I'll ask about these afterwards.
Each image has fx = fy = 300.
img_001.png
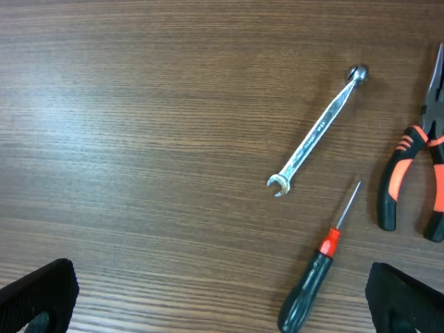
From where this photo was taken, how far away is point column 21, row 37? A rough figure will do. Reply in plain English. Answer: The range from the camera to point column 21, row 37 is 32 cm.
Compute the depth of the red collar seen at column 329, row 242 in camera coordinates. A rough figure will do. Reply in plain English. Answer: From the viewpoint of this photo, the red collar seen at column 329, row 242 is 25 cm away.
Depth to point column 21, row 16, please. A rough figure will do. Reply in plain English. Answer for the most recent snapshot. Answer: Point column 21, row 16 sits 33 cm from the camera.
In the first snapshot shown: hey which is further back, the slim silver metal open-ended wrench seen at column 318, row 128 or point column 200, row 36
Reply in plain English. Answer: As for the slim silver metal open-ended wrench seen at column 318, row 128 and point column 200, row 36, the farther away is point column 200, row 36.
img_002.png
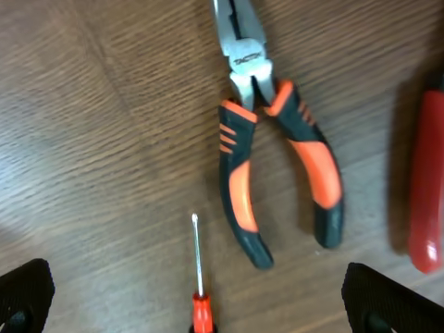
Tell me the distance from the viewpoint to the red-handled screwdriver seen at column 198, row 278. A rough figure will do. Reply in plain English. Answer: The depth of the red-handled screwdriver seen at column 198, row 278 is 17 cm.
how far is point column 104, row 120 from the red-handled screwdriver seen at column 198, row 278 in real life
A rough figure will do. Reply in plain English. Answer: The direct distance between the red-handled screwdriver seen at column 198, row 278 and point column 104, row 120 works out to 10 cm.
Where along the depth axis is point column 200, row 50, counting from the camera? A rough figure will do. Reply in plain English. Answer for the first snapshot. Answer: Looking through the camera, point column 200, row 50 is about 29 cm away.
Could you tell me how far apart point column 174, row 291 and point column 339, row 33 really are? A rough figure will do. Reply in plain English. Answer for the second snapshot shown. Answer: The Euclidean distance from point column 174, row 291 to point column 339, row 33 measures 16 cm.
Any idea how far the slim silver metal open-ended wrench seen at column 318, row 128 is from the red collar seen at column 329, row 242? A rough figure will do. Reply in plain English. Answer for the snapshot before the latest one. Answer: Between the slim silver metal open-ended wrench seen at column 318, row 128 and the red collar seen at column 329, row 242, the distance is 10 cm.
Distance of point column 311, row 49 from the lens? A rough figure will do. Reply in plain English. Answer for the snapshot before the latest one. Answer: From where the picture was taken, point column 311, row 49 is about 28 cm away.
